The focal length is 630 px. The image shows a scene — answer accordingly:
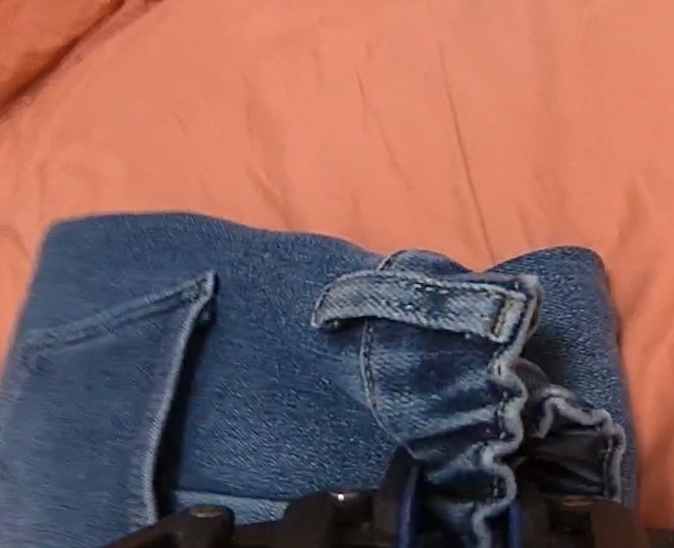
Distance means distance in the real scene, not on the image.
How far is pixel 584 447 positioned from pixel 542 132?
6.16 inches

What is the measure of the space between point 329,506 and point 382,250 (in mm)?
171

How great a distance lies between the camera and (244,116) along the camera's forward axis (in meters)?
0.369

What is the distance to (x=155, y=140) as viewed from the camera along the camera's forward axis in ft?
1.390

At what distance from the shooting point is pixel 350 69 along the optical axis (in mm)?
333

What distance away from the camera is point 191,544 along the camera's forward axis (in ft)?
0.263

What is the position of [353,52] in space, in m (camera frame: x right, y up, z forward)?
(0.006, 0.125, 0.340)

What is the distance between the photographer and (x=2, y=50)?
0.633 metres

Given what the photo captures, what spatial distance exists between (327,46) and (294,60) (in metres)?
0.023

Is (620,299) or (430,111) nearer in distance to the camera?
(620,299)

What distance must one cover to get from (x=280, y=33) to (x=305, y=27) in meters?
0.023

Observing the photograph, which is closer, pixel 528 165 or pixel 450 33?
pixel 528 165

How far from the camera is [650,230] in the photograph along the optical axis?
0.193m

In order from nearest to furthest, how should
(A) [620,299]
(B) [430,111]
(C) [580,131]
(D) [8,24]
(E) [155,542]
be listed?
(E) [155,542] → (A) [620,299] → (C) [580,131] → (B) [430,111] → (D) [8,24]

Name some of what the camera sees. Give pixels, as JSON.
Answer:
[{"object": "jeans", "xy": [270, 375]}]

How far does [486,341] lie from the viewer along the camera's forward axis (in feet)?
0.412

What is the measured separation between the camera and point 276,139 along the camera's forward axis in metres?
0.338

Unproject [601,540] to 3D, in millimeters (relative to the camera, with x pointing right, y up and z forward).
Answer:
(35, -37, 75)
